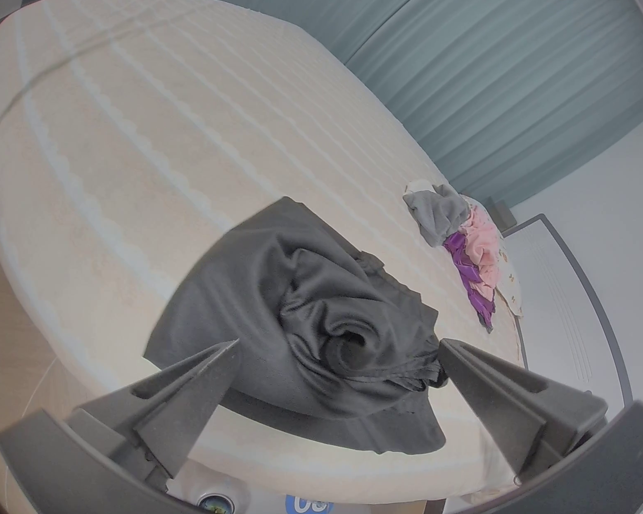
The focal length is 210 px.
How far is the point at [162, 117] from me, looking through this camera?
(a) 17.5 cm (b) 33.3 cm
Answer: (a) 17.5 cm
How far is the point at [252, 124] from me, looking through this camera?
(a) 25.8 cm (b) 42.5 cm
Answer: (a) 25.8 cm
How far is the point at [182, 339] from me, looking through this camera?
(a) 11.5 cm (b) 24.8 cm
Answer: (a) 11.5 cm
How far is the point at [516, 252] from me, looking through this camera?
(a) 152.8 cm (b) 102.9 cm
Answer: (b) 102.9 cm
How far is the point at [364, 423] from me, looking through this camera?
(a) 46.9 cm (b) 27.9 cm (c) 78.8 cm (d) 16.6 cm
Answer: (d) 16.6 cm
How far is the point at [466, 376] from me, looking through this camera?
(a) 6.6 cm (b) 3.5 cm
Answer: (a) 6.6 cm
